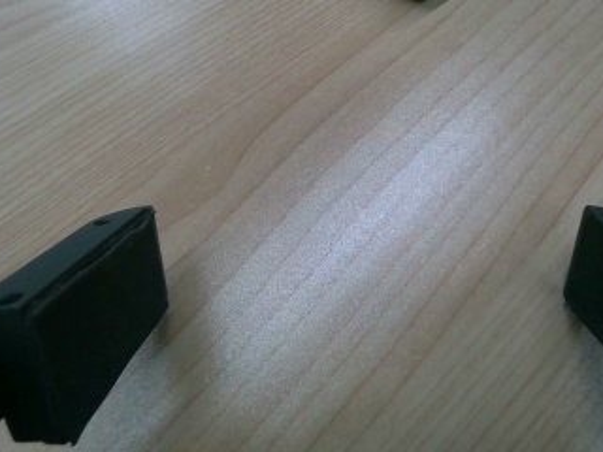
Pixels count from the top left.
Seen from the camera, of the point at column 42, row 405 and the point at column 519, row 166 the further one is the point at column 519, row 166.
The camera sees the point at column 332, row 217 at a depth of 11 centimeters.
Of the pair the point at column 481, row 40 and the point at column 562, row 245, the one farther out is the point at column 481, row 40.
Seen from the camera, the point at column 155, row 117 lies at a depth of 12 centimeters.
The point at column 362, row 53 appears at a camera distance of 13 centimeters.
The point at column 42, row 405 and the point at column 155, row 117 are 9 centimeters apart.
